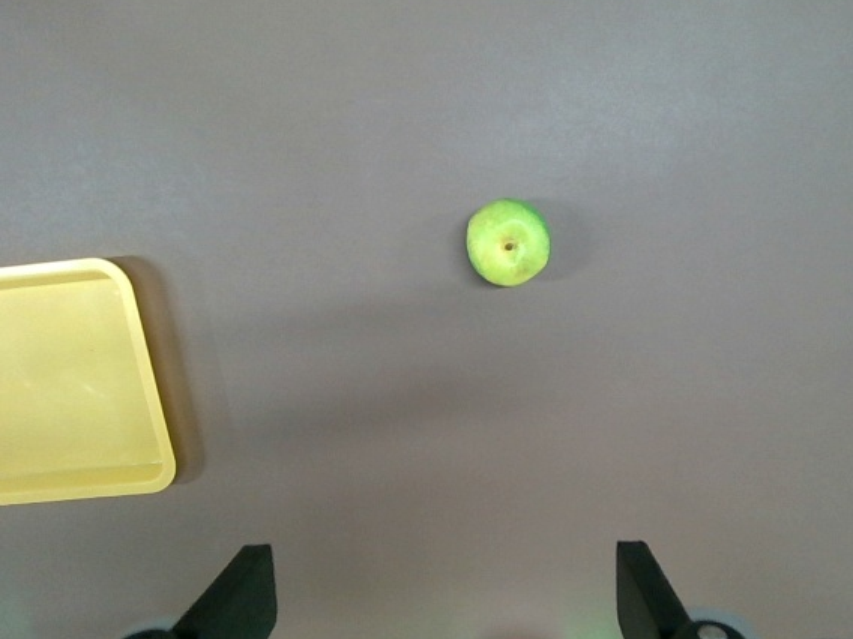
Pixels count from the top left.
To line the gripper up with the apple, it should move 36 mm right and 113 mm up.
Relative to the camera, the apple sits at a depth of 523 mm.
